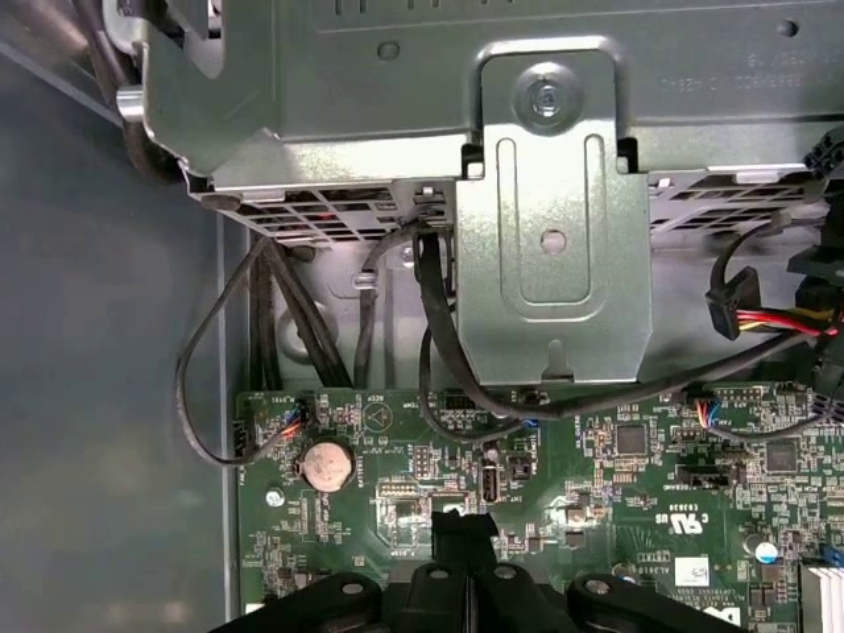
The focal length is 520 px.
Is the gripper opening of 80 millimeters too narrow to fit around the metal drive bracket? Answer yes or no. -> no
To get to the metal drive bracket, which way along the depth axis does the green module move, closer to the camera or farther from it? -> closer
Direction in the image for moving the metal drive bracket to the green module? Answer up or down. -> down
